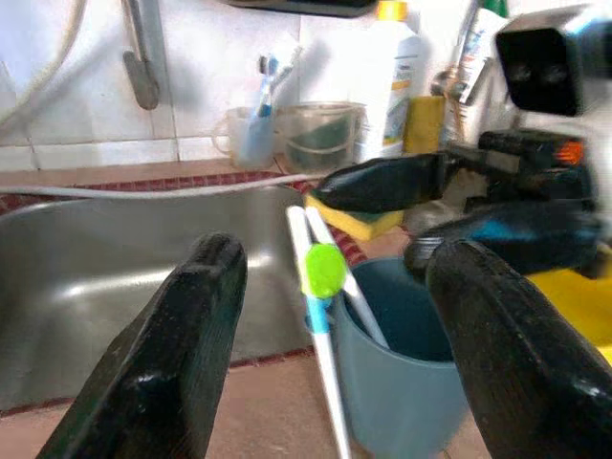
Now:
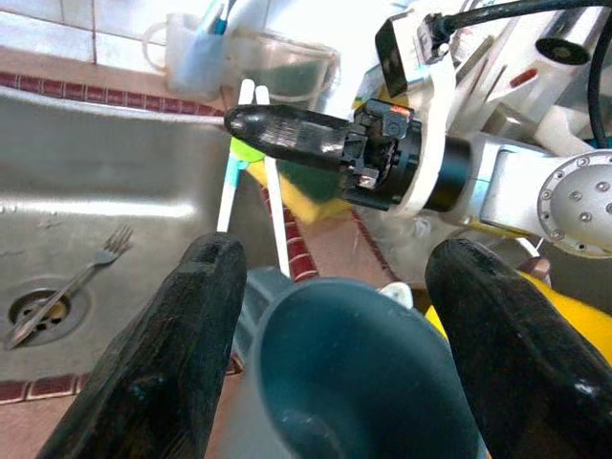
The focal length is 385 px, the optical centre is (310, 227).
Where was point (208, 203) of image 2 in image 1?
[280, 249]
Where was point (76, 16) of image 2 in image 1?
[162, 131]
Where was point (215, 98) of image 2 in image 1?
[271, 165]
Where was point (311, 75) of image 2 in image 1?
[343, 128]
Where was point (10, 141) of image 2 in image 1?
[131, 230]
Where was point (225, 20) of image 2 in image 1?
[269, 105]
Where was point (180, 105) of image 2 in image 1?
[246, 176]
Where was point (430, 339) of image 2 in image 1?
hidden
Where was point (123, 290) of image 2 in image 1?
hidden
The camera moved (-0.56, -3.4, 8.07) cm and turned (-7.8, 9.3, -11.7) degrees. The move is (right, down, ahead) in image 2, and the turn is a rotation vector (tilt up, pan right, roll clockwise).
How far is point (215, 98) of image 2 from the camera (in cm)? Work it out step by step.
Same point in image 1: (271, 165)
Lens distortion: small
With the camera's turn undone = (271, 165) rotated by (7.8, -9.3, 11.7) degrees = (224, 94)
Shift in x = 224 - 215 = 9 px, too small to triangulate
Depth ≈ 46.7 cm
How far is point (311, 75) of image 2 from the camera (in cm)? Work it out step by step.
Same point in image 1: (343, 128)
Lens distortion: small
With the camera's turn undone = (343, 128) rotated by (7.8, -9.3, 11.7) degrees = (306, 73)
Shift in x = 306 - 311 = -5 px, too small to triangulate
Depth ≈ 44.4 cm
